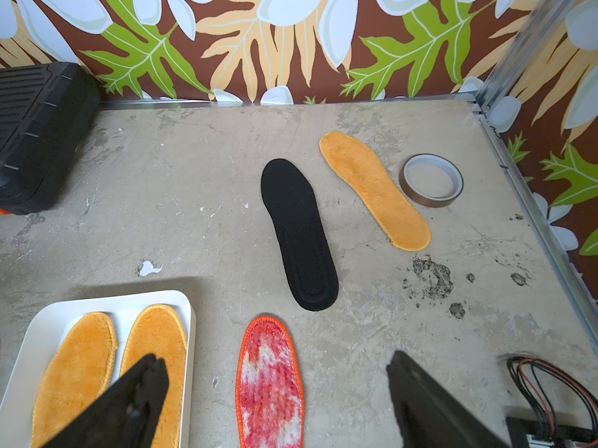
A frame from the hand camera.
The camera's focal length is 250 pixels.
What's the depth of the black insole at <287, 193> in this frame? Reply in plain English.
=> Roughly 39.3 cm.
how far ahead of the gripper tips is the tape roll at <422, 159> along its axis
Reply in plain English.
=> That'd be 34.7 cm.
If I wanted my jaws lined up with the tape roll, how far would I slide sideways? Reply in plain English.
=> 23.9 cm to the right, roughly.
